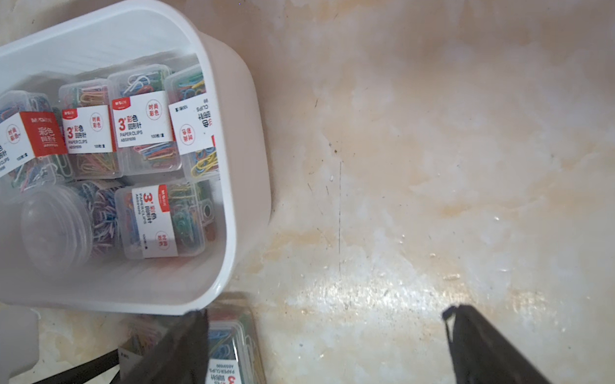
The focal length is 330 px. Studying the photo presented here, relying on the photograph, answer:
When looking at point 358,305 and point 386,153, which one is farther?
point 358,305

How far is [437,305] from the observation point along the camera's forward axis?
212 mm

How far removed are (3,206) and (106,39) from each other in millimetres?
177

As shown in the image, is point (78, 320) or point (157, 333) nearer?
point (157, 333)

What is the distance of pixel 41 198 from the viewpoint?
249 mm

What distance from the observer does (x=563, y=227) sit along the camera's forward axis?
0.177 m

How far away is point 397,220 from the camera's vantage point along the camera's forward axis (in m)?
0.210

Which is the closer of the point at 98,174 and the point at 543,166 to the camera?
the point at 543,166

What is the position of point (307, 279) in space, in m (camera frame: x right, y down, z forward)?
(0.001, 0.056, 0.243)

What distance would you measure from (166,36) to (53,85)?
12.4cm

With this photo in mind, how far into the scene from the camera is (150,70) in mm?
232

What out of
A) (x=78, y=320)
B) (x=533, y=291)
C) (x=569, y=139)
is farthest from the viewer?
(x=78, y=320)

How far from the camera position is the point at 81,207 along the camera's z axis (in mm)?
245

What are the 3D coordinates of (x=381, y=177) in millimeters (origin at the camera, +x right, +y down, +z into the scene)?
(48, -10, 208)

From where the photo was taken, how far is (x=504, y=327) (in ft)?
0.653

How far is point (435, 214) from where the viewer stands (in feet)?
0.659

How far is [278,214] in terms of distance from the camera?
24.2 centimetres

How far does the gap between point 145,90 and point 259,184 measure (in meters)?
0.108

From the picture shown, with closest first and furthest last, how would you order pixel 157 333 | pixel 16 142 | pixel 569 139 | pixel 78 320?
1. pixel 569 139
2. pixel 16 142
3. pixel 157 333
4. pixel 78 320

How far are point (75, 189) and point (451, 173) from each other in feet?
0.853

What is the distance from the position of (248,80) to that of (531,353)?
0.231 metres

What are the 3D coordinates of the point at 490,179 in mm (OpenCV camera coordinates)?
(106, -8, 185)

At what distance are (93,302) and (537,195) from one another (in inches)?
10.70
